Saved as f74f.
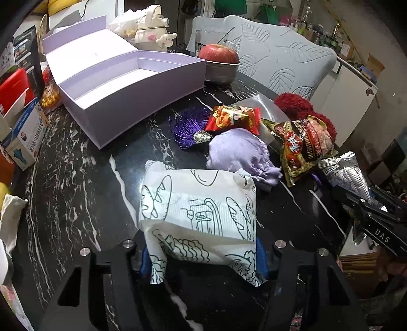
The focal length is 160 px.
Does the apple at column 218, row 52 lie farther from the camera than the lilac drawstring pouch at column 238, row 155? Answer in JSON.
{"value": true}
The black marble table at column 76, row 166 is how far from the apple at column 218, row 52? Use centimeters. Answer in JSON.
{"value_cm": 28.9}
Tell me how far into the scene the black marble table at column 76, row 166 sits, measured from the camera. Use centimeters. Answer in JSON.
{"value_cm": 14.4}
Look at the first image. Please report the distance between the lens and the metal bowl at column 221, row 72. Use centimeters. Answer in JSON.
{"value_cm": 25.0}
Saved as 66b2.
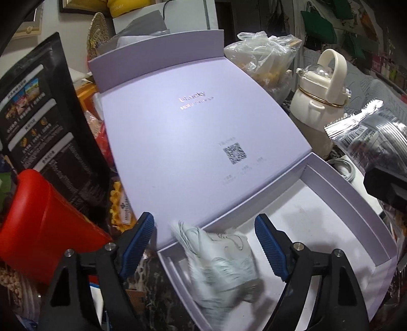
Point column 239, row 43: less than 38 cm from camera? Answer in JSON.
{"value": true}
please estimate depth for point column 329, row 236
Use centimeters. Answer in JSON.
{"value_cm": 14.4}
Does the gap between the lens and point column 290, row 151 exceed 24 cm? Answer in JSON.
{"value": false}
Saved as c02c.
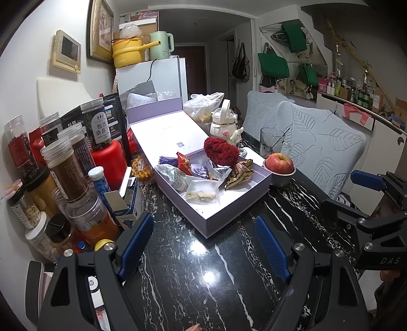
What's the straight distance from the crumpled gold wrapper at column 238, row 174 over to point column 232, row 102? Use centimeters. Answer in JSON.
{"value_cm": 294.1}
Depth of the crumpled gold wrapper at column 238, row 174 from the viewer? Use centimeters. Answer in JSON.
{"value_cm": 39.0}
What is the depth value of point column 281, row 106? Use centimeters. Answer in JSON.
{"value_cm": 60.5}
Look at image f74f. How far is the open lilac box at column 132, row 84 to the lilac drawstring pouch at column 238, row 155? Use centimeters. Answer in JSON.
{"value_cm": 14.5}
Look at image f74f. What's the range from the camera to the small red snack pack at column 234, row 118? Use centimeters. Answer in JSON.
{"value_cm": 17.0}
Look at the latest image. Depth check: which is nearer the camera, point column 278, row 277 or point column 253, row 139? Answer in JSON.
{"value": "point column 278, row 277"}
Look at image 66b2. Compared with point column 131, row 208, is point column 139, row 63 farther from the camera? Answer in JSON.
{"value": true}
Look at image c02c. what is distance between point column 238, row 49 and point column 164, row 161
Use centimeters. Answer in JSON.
{"value_cm": 247.5}
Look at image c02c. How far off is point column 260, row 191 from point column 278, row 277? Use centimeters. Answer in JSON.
{"value_cm": 20.8}
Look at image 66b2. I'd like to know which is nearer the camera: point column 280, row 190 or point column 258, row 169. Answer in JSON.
{"value": "point column 258, row 169"}
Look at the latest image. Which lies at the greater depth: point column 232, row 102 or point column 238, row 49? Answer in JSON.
{"value": "point column 232, row 102"}
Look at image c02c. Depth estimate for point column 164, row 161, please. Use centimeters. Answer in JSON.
{"value_cm": 42.1}
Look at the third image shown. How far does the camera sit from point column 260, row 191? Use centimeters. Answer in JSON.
{"value_cm": 36.1}
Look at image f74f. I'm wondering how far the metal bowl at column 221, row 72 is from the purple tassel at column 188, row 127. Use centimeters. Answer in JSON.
{"value_cm": 15.9}
